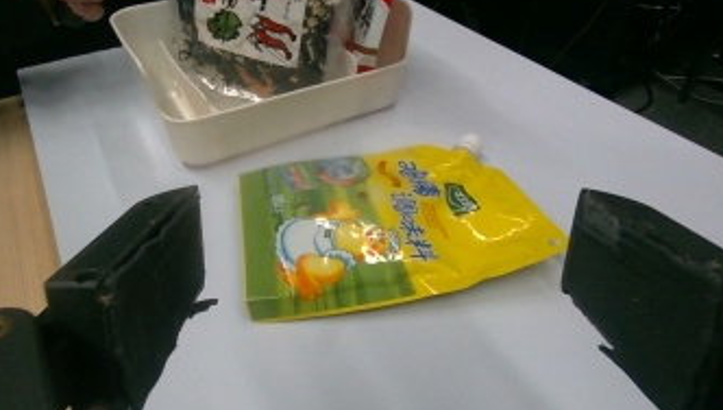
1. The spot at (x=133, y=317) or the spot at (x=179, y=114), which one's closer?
the spot at (x=133, y=317)
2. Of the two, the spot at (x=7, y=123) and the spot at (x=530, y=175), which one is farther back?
the spot at (x=7, y=123)
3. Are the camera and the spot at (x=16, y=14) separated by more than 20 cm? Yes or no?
yes
